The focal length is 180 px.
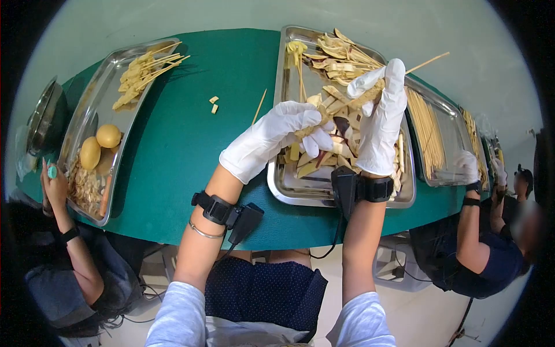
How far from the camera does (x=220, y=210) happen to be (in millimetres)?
241

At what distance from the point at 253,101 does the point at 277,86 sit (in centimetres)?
6.5

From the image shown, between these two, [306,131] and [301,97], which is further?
[301,97]

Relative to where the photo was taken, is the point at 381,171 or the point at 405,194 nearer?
the point at 381,171

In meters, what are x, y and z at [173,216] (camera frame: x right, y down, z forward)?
(-0.192, 0.080, 0.286)

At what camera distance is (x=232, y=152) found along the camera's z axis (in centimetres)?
23.9

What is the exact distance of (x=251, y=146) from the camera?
0.780 feet

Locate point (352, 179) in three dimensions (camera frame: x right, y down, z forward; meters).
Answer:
(0.107, 0.008, 0.234)

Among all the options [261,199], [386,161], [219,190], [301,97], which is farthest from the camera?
[301,97]

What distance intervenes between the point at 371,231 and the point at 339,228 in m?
0.063

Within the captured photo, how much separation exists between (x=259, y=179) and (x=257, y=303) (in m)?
0.329

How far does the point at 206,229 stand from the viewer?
0.778 ft

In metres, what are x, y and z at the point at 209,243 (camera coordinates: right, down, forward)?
(-0.102, 0.106, 0.242)

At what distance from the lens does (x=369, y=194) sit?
0.231m

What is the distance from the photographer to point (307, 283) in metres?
0.425

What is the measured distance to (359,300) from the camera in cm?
20.9

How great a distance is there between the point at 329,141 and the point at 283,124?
2.55 inches

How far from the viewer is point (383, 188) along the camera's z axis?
0.707 feet

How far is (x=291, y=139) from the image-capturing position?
0.911ft

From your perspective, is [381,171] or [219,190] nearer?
[381,171]

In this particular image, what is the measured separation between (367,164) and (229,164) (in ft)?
0.623

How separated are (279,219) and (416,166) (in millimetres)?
404

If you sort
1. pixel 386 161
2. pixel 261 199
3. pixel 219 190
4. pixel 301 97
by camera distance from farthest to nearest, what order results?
1. pixel 301 97
2. pixel 261 199
3. pixel 219 190
4. pixel 386 161
